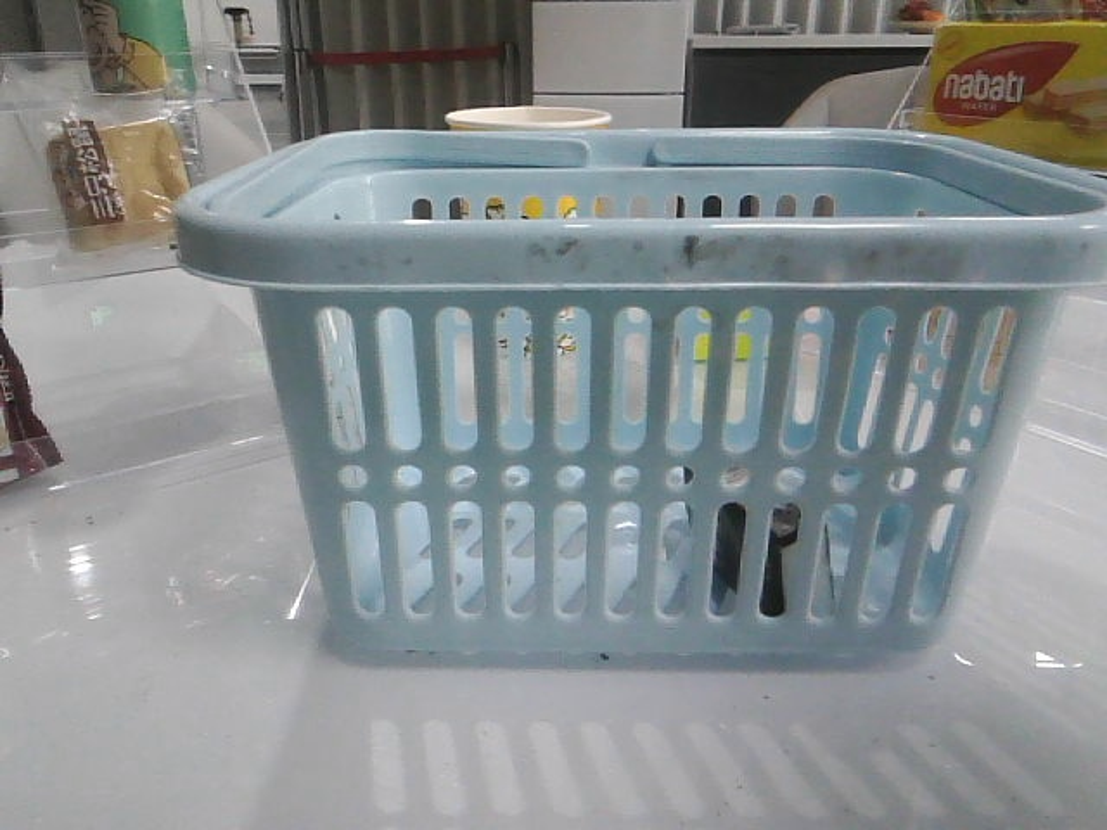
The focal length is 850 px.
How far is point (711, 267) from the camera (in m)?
0.24
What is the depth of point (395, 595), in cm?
32.2
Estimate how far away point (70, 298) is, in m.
0.80
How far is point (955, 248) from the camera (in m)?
0.24
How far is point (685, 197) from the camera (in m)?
0.44
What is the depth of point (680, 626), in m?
0.33
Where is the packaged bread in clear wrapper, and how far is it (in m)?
(120, 185), 0.534 m
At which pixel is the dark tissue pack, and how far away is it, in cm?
(772, 592), 32.7 cm
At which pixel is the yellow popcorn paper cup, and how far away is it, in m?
(523, 118), 0.681 m
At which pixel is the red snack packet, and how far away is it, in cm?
(26, 448), 46.0 cm
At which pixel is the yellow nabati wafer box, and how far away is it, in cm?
(1033, 89), 58.9 cm
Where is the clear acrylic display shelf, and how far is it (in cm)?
(128, 357), 66.5 cm
